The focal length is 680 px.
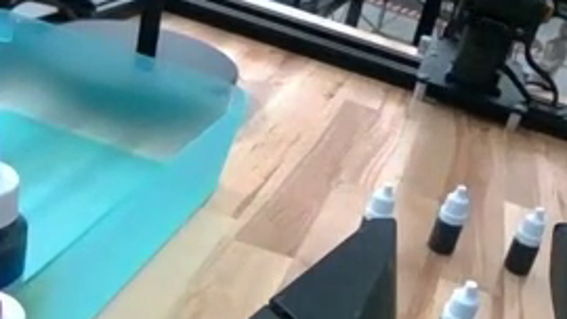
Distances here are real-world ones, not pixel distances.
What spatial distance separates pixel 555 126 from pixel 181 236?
1.562 ft

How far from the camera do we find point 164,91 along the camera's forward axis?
1.664 feet

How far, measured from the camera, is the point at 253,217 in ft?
1.529

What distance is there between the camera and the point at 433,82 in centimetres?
73.0

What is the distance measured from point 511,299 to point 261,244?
0.170 metres

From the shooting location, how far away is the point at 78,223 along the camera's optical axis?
43.0 centimetres

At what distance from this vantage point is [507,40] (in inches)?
27.21

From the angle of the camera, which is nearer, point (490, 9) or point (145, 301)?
point (145, 301)

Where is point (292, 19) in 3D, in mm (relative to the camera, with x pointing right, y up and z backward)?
(14, 168, -827)

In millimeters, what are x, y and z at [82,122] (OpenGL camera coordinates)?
(-139, 27, -524)

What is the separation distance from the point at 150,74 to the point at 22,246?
0.834 ft

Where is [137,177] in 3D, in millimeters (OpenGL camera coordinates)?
(-93, -11, -482)

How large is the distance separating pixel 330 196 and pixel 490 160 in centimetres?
20.0

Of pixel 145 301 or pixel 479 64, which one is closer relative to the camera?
pixel 145 301

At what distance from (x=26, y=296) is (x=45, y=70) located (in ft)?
0.941

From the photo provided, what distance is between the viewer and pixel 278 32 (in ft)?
2.584

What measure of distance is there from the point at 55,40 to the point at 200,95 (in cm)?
11.1

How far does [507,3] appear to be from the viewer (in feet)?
2.183

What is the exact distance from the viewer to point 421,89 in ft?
2.418

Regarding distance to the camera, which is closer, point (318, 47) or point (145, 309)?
point (145, 309)

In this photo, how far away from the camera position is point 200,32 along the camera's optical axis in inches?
30.33
